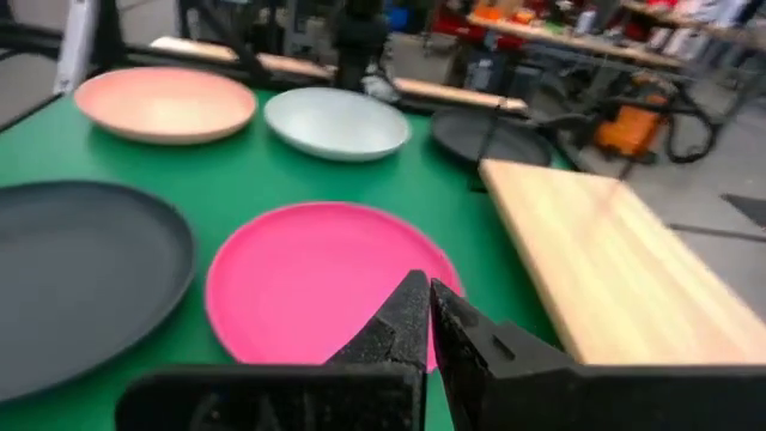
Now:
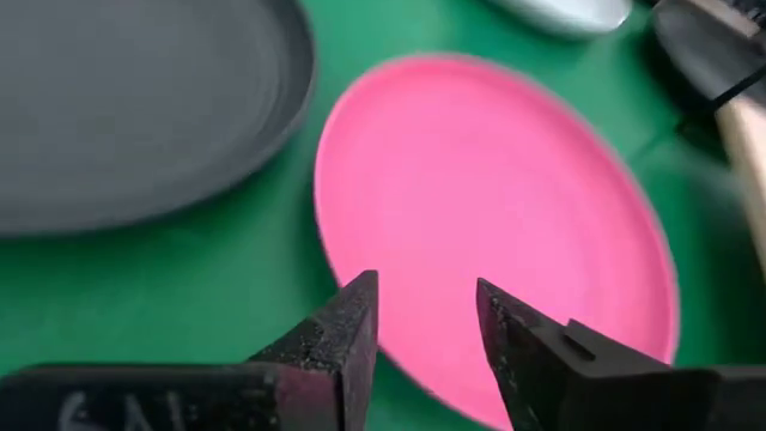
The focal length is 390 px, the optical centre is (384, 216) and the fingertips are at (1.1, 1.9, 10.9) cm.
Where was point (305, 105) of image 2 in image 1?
[193, 266]
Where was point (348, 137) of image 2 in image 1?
[226, 273]
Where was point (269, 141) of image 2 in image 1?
[175, 293]
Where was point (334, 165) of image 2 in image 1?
[219, 293]
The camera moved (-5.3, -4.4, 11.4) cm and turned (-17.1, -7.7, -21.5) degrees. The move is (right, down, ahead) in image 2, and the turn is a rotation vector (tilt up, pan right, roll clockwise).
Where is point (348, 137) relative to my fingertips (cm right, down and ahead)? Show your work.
Match in image 1: (226, 273)
Lens distortion: small
With the camera's turn undone = (226, 273) rotated by (17.1, 7.7, 21.5) degrees = (293, 107)
Disparity in x = 293 − 348 = -55 px
Pixels from centre = 293 − 384 = -91 px
Depth = (focal length × move right − pixels from centre × move ahead) ÷ disparity = (390 × (-5.3) − (-91) × 11.4) ÷ (-55) = (-2067 − (-1037.4)) ÷ (-55) = -1029.6 ÷ (-55) = 18.7 cm
Right of the camera = (x − centre x) × depth ÷ focal length = (348 − 384) × 18.7 ÷ 390 = -1.7 cm
Down from the camera = (y − centre y) × depth ÷ focal length = (137 − 216) × 18.7 ÷ 390 = -3.8 cm
From the fingertips = (right, down, depth) − fingertips = (-1.7, -3.8, 18.7) − (1.1, 1.9, 10.9) = (-2.8, -5.7, 7.8) cm
Between the fingers? no
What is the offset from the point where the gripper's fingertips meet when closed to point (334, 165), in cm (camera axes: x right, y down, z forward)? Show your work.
Match in image 1: (219, 293)
Lens distortion: small
With the camera's turn undone = (219, 293) rotated by (17.1, 7.7, 21.5) degrees = (281, 123)
Disparity in x = 281 − 334 = -53 px
Pixels from centre = 281 − 384 = -103 px
Depth = (focal length × move right − pixels from centre × move ahead) ÷ disparity = (390 × (-5.3) − (-103) × 11.4) ÷ (-53) = (-2067 − (-1174.2)) ÷ (-53) = -892.8 ÷ (-53) = 16.8 cm
Right of the camera = (x − centre x) × depth ÷ focal length = (334 − 384) × 16.8 ÷ 390 = -2.2 cm
Down from the camera = (y − centre y) × depth ÷ focal length = (165 − 216) × 16.8 ÷ 390 = -2.2 cm
From the fingertips = (right, down, depth) − fingertips = (-2.2, -2.2, 16.8) − (1.1, 1.9, 10.9) = (-3.3, -4.1, 5.9) cm
Between the fingers? no
